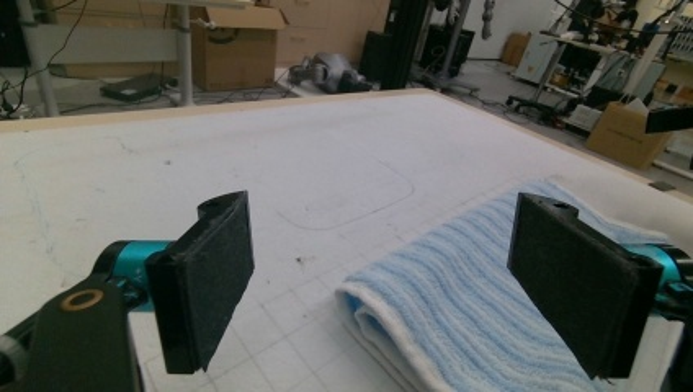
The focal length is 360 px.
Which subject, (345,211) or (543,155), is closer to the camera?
(345,211)

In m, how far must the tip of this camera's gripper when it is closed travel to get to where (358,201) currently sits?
0.191

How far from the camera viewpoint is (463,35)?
145.88 inches

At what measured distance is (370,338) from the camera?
0.187m

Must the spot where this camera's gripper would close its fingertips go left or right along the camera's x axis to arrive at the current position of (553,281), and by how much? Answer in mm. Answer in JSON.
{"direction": "right", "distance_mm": 38}

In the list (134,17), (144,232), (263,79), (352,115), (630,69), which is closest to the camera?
(144,232)

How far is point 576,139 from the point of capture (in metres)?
2.948

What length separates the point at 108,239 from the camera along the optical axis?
0.707 feet

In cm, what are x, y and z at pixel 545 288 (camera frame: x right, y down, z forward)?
(4.8, 2.2, 8.5)

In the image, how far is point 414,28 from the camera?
1415mm

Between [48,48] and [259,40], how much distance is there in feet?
3.953

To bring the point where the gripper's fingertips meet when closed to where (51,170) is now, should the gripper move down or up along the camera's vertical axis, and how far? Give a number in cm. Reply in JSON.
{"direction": "up", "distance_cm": 2.6}

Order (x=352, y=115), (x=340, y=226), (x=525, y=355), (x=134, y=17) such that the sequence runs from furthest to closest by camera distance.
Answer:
(x=134, y=17) > (x=352, y=115) > (x=340, y=226) > (x=525, y=355)

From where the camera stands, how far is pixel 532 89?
13.196ft

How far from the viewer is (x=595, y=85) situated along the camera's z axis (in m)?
3.210

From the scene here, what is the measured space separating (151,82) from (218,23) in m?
0.534

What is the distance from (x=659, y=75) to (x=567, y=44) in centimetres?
91.7

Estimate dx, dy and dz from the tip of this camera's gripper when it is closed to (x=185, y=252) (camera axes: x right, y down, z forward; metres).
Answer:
(-0.040, 0.003, -0.047)

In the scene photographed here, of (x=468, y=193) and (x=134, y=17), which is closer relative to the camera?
(x=468, y=193)

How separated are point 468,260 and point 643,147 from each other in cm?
315.0

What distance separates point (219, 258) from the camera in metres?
0.078

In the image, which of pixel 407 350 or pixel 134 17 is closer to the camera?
pixel 407 350

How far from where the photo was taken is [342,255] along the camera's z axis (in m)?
0.243

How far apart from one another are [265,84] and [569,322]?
267.4cm

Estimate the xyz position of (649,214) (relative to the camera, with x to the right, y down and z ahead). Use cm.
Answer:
(34.0, 2.1, 39.5)

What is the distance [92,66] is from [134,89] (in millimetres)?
354

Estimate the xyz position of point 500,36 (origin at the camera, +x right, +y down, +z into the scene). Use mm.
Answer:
(1903, -1970, 4355)
